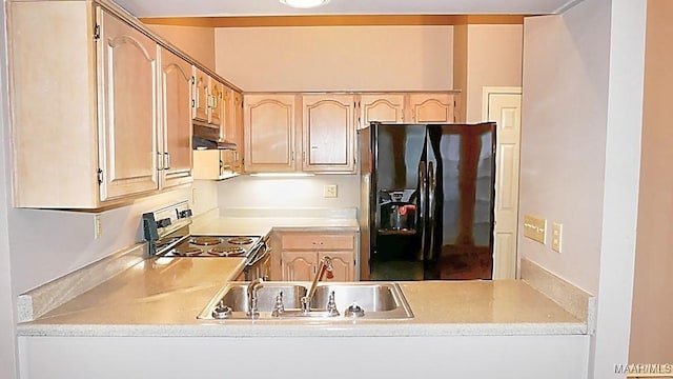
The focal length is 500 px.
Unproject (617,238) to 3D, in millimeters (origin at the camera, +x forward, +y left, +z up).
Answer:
(1695, -958, -167)

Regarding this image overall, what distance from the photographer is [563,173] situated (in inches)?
78.3

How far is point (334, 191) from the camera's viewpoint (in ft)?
16.0

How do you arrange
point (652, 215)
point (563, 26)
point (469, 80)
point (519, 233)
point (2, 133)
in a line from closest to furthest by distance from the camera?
1. point (2, 133)
2. point (563, 26)
3. point (519, 233)
4. point (652, 215)
5. point (469, 80)

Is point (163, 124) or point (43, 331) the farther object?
point (163, 124)

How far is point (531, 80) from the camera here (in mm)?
2283

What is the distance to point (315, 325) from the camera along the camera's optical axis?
68.7 inches

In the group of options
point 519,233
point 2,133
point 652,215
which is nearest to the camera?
point 2,133

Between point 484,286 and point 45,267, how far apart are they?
1.81 m

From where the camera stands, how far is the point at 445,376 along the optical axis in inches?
70.5

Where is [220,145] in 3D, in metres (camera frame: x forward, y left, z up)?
(3.36, 0.78, 0.29)

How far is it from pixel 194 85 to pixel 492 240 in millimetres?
2225

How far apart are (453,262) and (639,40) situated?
211cm

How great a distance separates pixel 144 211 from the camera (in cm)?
298

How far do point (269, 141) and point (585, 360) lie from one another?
3305mm

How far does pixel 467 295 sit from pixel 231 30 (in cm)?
375

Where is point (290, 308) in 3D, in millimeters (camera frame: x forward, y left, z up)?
(2266, 208, -543)

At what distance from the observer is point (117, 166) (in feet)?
5.80

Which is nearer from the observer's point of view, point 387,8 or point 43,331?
point 43,331

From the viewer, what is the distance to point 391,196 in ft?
11.4

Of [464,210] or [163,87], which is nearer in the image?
[163,87]

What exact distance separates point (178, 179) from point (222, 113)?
51.4 inches

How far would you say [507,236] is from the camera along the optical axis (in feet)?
14.4
